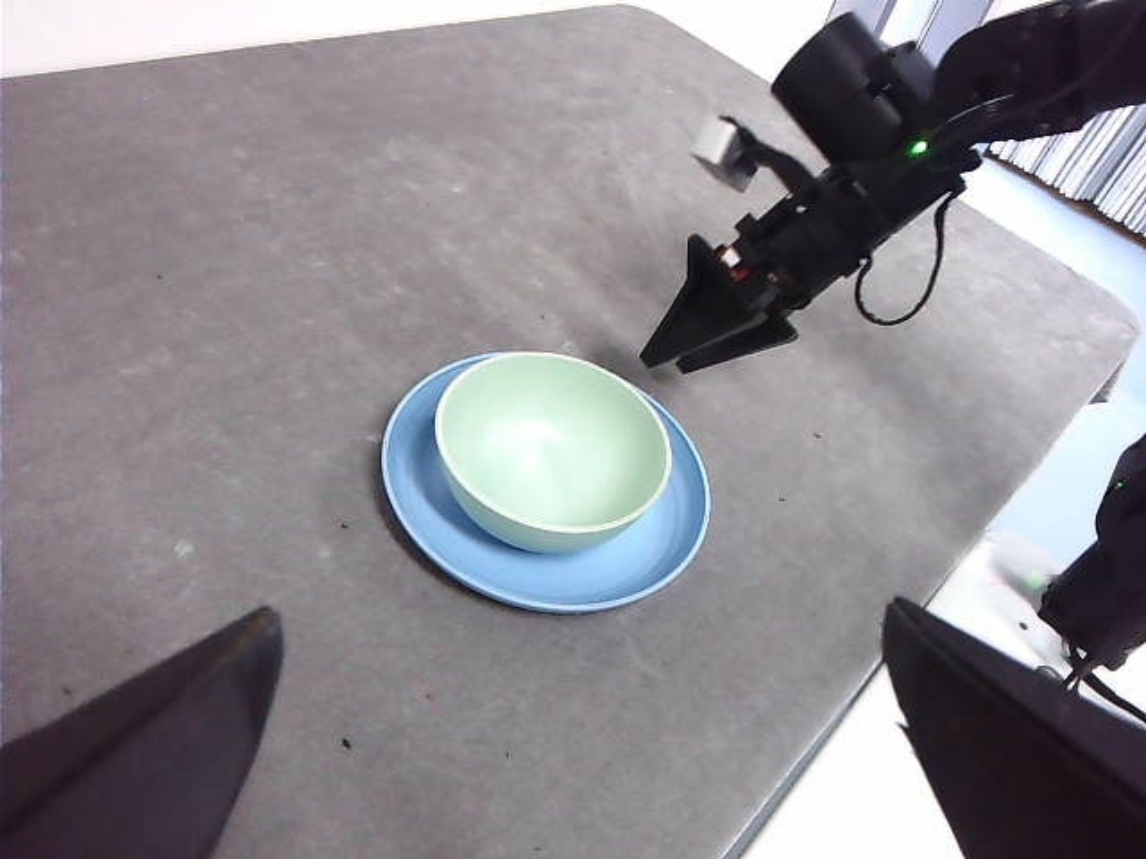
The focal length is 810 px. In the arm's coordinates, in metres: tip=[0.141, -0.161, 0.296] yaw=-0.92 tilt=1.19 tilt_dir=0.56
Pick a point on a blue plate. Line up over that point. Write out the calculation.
Blue plate: at (602, 577)
Going straight down, the gripper lands: below the image
Error right in the image ≈ 0.063 m
Error up in the image ≈ 0.212 m
Image right, in the arm's axes = (cos(yaw), sin(yaw)) = (cos(-0.92), sin(-0.92)) = (0.606, -0.796)
Image up, in the arm's axes = (-sin(yaw), cos(yaw)) = (0.796, 0.606)
Move = error right * image right + error up * image up = 0.063 * (0.606, -0.796) + 0.212 * (0.796, 0.606) = (0.207, 0.078) m
New position = tip + move = (0.141, -0.161) + (0.207, 0.078) = (0.348, -0.083) m
Distance to move = sqrt(0.207^2 + 0.078^2) = 0.221 m
Lined up before moving (within 0.02 m)? 0.221 >= 0.02, so no
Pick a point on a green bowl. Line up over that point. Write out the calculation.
Green bowl: at (555, 451)
Going straight down, the gripper lands: below the image
Error right in the image ≈ 0.034 m
Error up in the image ≈ 0.301 m
Image right, in the arm's axes = (cos(yaw), sin(yaw)) = (cos(-0.92), sin(-0.92)) = (0.606, -0.796)
Image up, in the arm's axes = (-sin(yaw), cos(yaw)) = (0.796, 0.606)
Move = error right * image right + error up * image up = 0.034 * (0.606, -0.796) + 0.301 * (0.796, 0.606) = (0.260, 0.155) m
New position = tip + move = (0.141, -0.161) + (0.260, 0.155) = (0.401, -0.006) m
Distance to move = sqrt(0.260^2 + 0.155^2) = 0.303 m
Lined up before moving (within 0.02 m)? 0.303 >= 0.02, so no
